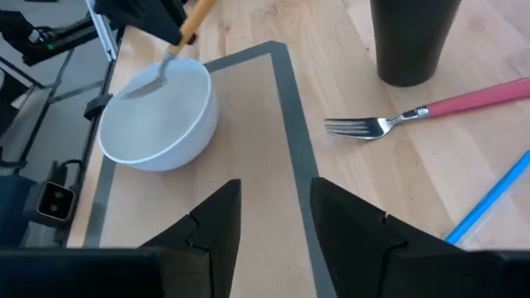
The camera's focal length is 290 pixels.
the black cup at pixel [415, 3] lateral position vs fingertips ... right 5 in
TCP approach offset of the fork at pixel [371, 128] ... 7 in
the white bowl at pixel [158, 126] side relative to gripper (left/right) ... left
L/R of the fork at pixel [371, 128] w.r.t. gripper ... right
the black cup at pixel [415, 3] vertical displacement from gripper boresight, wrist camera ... up 3 in
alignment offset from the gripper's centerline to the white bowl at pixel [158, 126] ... left 5 in, down 3 in
